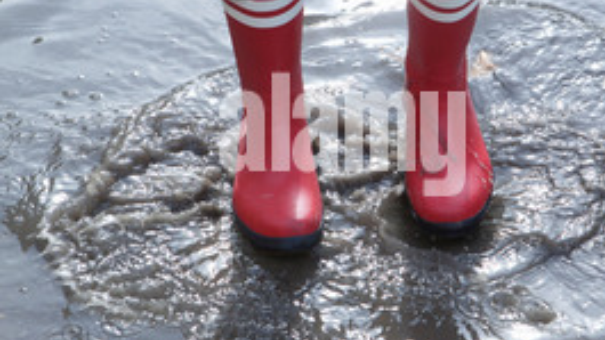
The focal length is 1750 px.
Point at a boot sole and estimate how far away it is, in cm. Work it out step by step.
Pixel: (281, 243)
Opposite edges: (240, 231), (316, 243)
Size in pixels = √((316 − 240)² + (243 − 231)²) = 77 px
Physical size ≈ 9.6 cm
Distance from the camera = focal length × physical size / size in pixels = 1750 × 9.6 / 77 = 218.2 cm
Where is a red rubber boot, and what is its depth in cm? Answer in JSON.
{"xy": [272, 124], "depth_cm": 226.3}
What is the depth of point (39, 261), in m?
2.198
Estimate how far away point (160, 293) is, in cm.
215.5
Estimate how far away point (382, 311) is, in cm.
213.8
